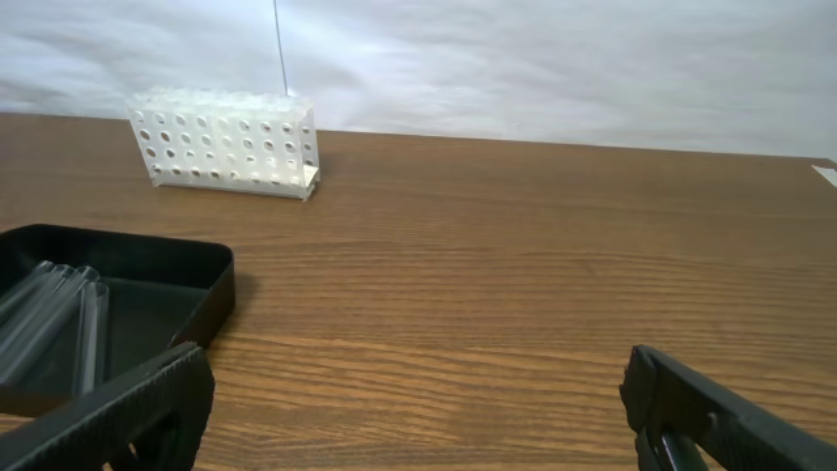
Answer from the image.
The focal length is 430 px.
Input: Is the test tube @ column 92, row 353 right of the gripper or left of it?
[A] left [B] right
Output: A
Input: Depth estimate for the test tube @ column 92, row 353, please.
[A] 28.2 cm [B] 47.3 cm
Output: A
